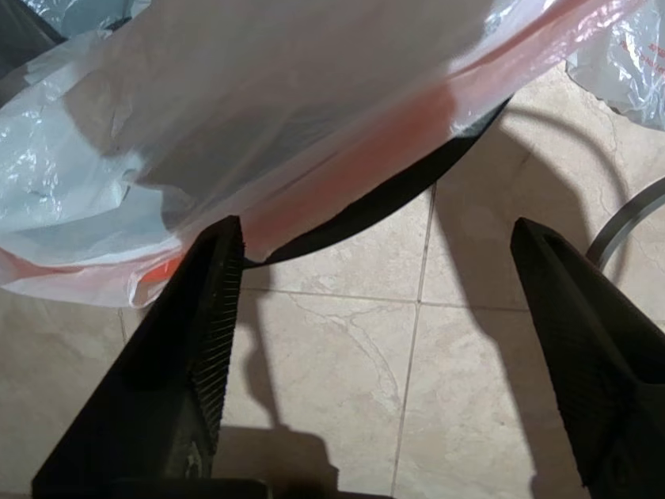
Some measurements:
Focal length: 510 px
Question: Estimate the camera's range to the surface at (104, 352).
Answer: 54.9 cm

Question: Relative to the camera, is the surface at (86, 343) farther off than the surface at (535, 165)?
Answer: yes

Question: At what distance from the camera does the surface at (73, 353) appear?
Answer: 55.4 cm

Question: what depth is the surface at (449, 370) at
Answer: 51.6 cm

